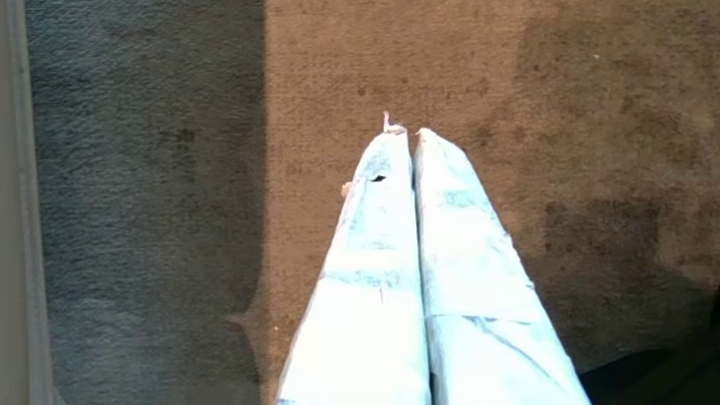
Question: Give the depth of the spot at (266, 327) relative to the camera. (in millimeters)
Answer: 600

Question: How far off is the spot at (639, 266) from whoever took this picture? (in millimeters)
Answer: 577

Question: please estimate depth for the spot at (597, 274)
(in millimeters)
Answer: 580

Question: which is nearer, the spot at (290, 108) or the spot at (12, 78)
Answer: spot at (12, 78)

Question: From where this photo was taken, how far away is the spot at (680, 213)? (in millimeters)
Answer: 565

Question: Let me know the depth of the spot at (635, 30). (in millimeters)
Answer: 533

